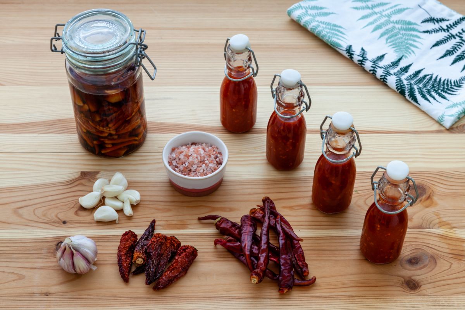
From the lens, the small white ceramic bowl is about nine hundred twenty-one millimetres away.
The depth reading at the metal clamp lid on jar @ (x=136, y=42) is nine hundred seven millimetres.
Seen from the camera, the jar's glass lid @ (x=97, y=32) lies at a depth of nine hundred eighteen millimetres.
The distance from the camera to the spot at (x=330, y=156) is eight hundred seventy-eight millimetres.
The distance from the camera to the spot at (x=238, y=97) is nine hundred eighty-six millimetres.
